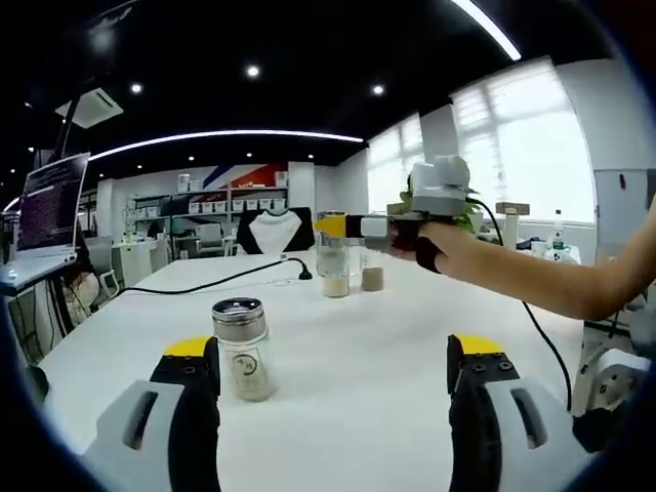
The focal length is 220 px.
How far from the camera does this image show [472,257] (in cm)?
20.1

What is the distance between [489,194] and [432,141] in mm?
1209

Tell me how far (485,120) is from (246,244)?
9.359 feet

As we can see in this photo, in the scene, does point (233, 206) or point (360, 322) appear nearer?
point (360, 322)

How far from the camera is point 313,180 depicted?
17.711ft

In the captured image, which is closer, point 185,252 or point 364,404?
point 364,404

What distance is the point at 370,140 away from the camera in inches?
166.11

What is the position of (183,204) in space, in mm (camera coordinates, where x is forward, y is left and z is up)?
(3006, 2595, 692)

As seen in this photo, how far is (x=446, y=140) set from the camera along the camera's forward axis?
2.434 meters

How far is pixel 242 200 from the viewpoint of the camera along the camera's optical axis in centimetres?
467.4

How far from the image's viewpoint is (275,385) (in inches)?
6.47

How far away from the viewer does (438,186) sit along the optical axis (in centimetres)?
21.9

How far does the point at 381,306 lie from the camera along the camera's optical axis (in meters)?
0.377

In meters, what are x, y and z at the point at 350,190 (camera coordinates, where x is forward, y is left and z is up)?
(5.257, -0.377, 1.361)

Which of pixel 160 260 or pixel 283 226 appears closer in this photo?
pixel 283 226

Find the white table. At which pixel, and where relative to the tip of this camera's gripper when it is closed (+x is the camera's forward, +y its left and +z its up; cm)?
(349, 338), offset (14.6, -2.1, -7.6)

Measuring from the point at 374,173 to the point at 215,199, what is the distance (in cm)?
372.5

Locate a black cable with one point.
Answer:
(220, 280)

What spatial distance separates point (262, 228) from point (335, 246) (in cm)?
106.0
